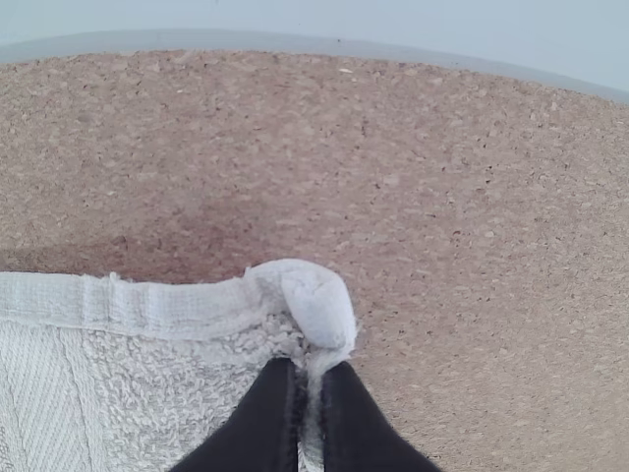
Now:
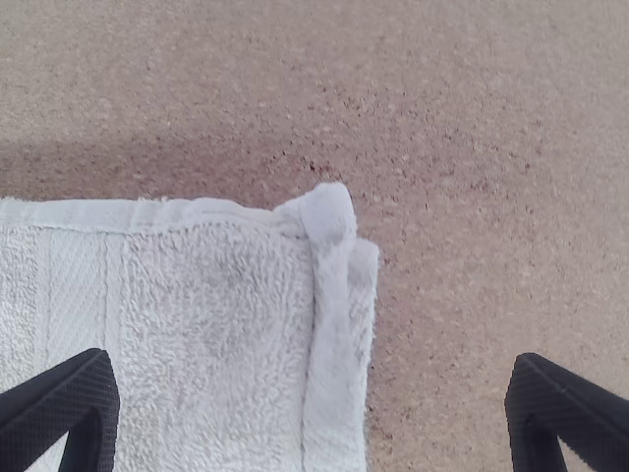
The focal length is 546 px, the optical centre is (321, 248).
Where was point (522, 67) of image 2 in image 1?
[578, 436]
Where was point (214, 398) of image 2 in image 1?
out of view
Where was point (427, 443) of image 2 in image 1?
out of view
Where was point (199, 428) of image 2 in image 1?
out of view
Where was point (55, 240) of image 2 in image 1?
out of view
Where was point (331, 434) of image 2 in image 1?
out of view
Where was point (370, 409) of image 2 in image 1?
out of view
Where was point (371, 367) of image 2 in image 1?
out of view
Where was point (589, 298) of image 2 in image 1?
out of view
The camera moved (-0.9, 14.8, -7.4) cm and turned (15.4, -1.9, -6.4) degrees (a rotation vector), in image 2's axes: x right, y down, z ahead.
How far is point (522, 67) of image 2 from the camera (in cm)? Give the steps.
In image 1: (578, 436)
Lens distortion: too large to triangulate
Depth by eye ≈ 17.0 cm
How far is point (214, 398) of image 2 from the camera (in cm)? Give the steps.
In image 1: out of view, so can't triangulate
Depth by eye ≈ 14.6 cm
